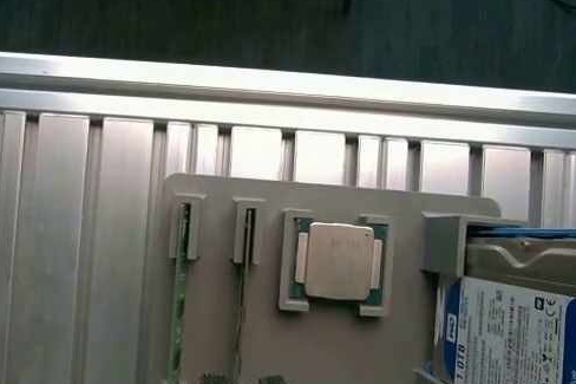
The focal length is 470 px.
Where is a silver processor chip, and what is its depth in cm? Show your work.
Pixel: (339, 251)
Edges: (335, 299), (343, 224)
Apparent span = √((343 − 335)² + (299 − 224)²) = 75 px
True span ≈ 4.3 cm
Depth = focal length × true span / apparent span = 470 × 4.3 / 75 = 26.9 cm
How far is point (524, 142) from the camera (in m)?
0.29
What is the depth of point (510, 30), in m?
1.20
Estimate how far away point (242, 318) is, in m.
0.27
